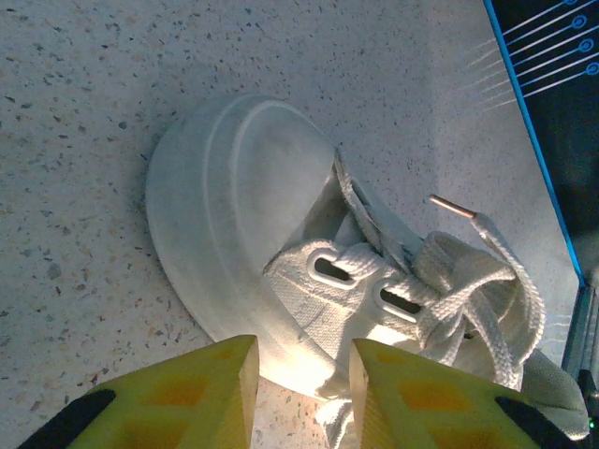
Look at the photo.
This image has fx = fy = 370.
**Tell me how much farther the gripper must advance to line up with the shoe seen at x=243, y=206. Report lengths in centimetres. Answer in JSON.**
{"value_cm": 4.5}

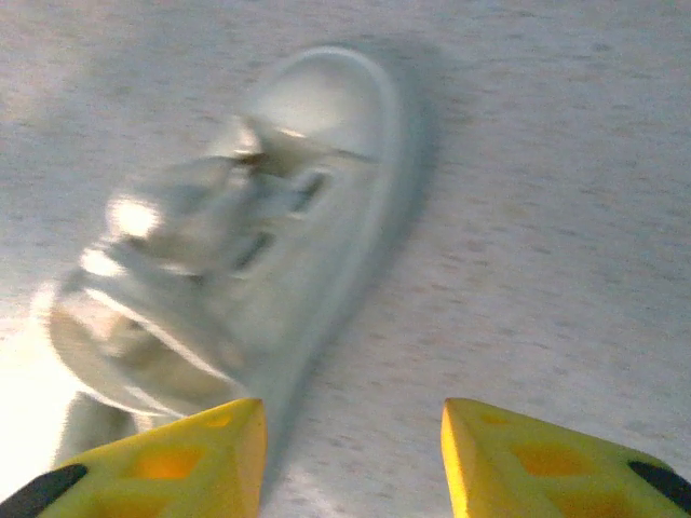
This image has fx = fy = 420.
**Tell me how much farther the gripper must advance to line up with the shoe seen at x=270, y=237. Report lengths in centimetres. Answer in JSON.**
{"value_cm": 7.8}

